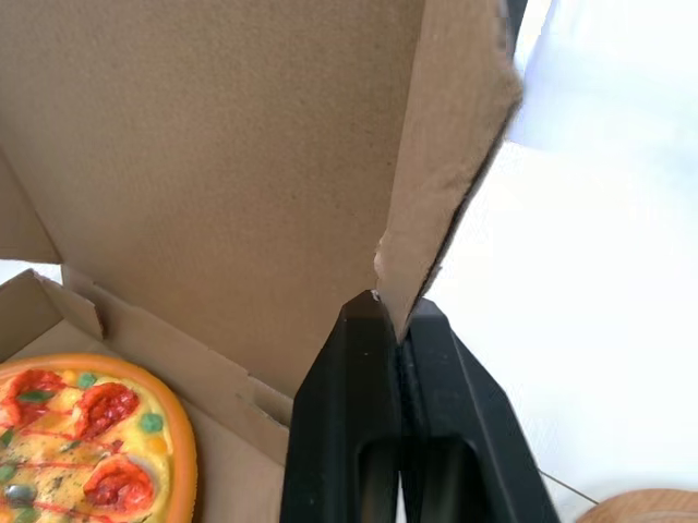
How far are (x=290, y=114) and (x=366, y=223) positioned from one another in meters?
0.034

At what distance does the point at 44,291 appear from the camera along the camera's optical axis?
0.260 metres

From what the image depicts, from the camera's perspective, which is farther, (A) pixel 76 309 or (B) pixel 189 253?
(A) pixel 76 309

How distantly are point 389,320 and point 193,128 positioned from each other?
92 millimetres

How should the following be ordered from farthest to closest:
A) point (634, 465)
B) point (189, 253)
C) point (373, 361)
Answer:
point (634, 465), point (189, 253), point (373, 361)

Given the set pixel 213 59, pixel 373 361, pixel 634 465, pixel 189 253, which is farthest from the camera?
pixel 634 465

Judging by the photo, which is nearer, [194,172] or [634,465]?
[194,172]

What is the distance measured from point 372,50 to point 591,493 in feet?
0.834

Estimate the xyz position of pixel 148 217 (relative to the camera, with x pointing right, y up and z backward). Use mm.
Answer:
(-83, 19, -176)

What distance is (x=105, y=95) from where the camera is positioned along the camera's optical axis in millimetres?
144

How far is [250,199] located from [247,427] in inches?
5.51

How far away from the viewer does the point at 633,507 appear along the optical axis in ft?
0.713

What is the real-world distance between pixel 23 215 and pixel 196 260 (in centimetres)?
13.2

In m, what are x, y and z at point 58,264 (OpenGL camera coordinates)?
(-0.177, -0.001, -0.258)

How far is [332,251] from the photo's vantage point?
5.00 inches

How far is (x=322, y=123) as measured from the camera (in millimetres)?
105

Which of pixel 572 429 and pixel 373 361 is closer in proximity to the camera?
pixel 373 361

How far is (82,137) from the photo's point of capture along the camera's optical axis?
0.551 ft

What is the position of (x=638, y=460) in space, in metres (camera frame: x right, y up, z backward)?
(0.166, -0.114, -0.245)

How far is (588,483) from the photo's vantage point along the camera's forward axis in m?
0.234

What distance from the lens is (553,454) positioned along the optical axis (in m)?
0.244

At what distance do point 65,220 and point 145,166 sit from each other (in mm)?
100

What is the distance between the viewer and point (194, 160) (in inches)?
5.43
